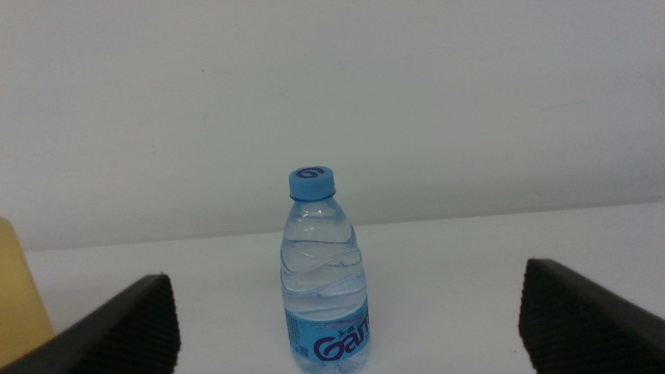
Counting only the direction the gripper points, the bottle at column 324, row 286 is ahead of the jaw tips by 17.9 centimeters.
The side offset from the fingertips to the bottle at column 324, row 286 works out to 1.1 centimeters left.
